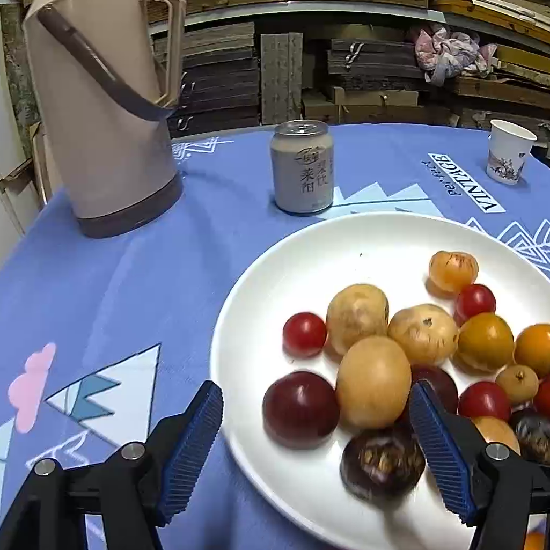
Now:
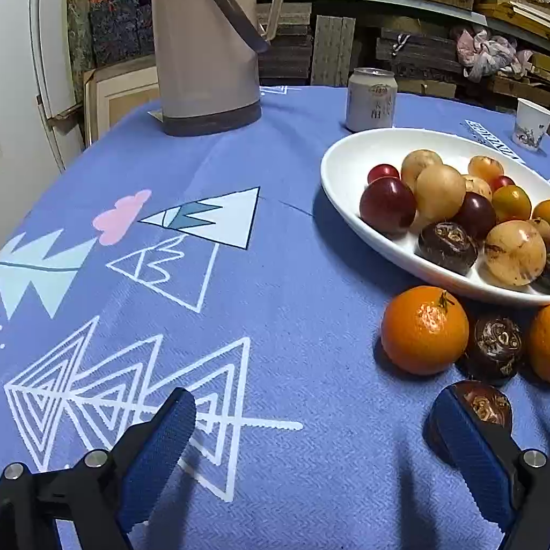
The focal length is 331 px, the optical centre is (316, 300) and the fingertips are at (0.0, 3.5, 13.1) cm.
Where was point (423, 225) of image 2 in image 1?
[351, 433]
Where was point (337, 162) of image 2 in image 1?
[242, 314]
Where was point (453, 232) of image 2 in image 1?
[388, 452]
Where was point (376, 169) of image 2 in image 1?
[292, 324]
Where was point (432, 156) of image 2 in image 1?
[366, 306]
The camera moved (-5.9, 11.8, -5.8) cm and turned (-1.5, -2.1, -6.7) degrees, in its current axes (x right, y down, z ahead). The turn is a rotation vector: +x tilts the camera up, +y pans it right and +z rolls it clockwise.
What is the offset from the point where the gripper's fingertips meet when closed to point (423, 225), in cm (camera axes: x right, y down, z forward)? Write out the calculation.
Match in image 1: (351, 433)
Lens distortion: small
Corrected for the turn = (351, 433) rotated by (1.5, 2.1, 6.7) degrees = (348, 427)
Shift in y = 427 − 225 = 202 px
Pixels from centre = 427 − 300 = 127 px
Depth = (focal length × move down − pixels from centre × move ahead) / shift = (331 × 11.8 − 127 × (-5.8)) / 202 = (3905.8 − (-736.6)) / 202 = 4642.4 / 202 = 23.0 cm
Right of the camera ≈ 7.9 cm
Down from the camera ≈ -5.6 cm
From the fingertips = (right, down, depth) − fingertips = (7.9, -5.6, 23.0) − (0.0, 3.5, 13.1) = (7.9, -9.1, 9.9) cm
Would the fingertips close on that exact spot? no
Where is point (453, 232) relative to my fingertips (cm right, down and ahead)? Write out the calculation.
Match in image 1: (388, 452)
Lens distortion: too large to triangulate
Estimated depth ≈ 20.2 cm
Right of the camera ≈ 9.0 cm
Down from the camera ≈ -4.5 cm
From the fingertips = (right, down, depth) − fingertips = (9.0, -4.5, 20.2) − (0.0, 3.5, 13.1) = (9.0, -8.0, 7.1) cm
Would the fingertips close on that exact spot? no
